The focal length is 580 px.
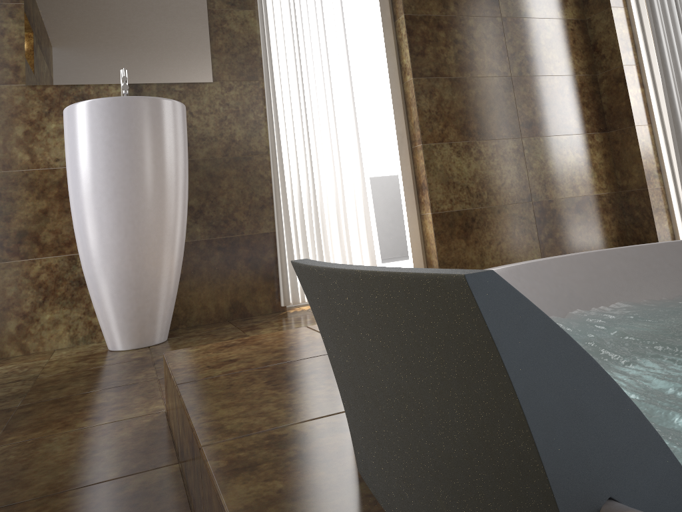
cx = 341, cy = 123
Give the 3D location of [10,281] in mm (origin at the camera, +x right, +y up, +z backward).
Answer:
(-1285, -613, -2242)

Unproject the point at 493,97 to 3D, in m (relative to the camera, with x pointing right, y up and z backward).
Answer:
(0.85, 0.15, -3.21)

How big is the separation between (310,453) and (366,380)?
0.79 feet

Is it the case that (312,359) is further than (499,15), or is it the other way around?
(499,15)

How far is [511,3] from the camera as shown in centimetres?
339

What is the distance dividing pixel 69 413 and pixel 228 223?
127 cm

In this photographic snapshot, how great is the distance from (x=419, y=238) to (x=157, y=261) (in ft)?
4.65

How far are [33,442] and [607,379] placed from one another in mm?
1244

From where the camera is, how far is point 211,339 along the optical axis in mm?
2094

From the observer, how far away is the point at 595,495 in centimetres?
29

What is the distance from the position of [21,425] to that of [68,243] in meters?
1.15

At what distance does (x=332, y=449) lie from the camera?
24.6 inches

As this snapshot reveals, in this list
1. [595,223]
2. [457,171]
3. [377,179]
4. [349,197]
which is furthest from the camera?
[377,179]

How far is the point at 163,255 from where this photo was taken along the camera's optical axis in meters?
2.10

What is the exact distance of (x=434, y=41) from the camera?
3.15m

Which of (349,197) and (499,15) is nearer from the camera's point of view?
(349,197)

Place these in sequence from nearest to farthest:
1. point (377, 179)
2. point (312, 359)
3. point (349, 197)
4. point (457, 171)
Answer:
point (312, 359) < point (349, 197) < point (457, 171) < point (377, 179)

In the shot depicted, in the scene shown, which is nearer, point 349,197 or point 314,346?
point 314,346

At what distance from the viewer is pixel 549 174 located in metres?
3.24

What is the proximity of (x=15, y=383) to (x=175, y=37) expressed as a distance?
4.94ft

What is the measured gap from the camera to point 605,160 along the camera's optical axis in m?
3.41

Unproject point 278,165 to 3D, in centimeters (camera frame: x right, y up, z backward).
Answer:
(-30, -19, -270)

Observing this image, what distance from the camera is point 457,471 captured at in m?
0.35
